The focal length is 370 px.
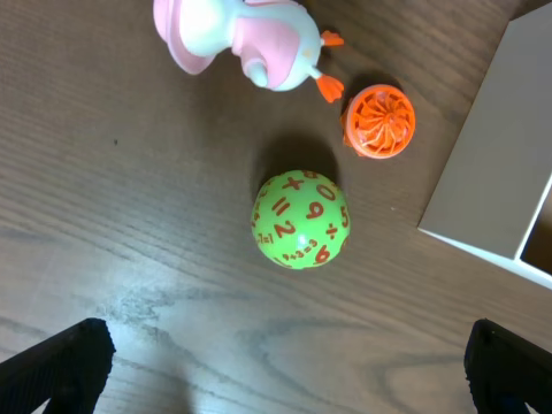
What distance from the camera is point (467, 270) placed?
0.32m

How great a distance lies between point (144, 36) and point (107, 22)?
2.4 centimetres

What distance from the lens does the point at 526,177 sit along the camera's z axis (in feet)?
0.75

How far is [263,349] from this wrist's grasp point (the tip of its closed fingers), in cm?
21.6

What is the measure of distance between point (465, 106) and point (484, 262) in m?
0.14

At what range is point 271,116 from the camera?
27.5 centimetres

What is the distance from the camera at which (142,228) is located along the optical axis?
0.27 meters

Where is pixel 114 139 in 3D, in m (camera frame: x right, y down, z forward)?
(-0.111, -0.046, 0.258)

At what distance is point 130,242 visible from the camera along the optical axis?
0.27m

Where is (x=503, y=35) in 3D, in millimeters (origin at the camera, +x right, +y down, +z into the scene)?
(185, -140, 299)

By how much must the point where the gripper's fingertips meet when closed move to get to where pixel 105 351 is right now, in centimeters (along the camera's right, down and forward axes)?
(-4.4, 0.3, 0.1)

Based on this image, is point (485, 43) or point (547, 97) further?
point (485, 43)

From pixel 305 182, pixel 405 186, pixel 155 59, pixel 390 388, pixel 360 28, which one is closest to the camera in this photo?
pixel 305 182

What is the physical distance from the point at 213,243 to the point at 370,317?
5.69 inches

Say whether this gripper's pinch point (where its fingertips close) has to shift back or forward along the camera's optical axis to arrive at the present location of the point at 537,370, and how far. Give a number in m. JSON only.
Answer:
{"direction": "back", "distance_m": 0.026}

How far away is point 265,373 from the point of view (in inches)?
11.76

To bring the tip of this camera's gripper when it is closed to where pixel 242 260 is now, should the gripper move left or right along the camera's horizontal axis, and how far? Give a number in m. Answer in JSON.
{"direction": "left", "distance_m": 0.026}

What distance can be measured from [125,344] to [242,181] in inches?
5.84

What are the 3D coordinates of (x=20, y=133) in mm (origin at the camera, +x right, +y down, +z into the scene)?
(-169, -48, 248)

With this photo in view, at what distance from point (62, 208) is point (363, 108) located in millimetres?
220

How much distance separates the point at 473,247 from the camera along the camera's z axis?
25.2 cm

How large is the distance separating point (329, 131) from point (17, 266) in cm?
24.1

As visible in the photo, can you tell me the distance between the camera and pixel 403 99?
26.7 cm

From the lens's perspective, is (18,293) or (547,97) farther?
(18,293)

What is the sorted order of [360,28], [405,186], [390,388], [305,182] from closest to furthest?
[305,182] → [360,28] → [405,186] → [390,388]

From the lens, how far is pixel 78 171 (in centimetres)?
25.7

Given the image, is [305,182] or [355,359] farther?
[355,359]
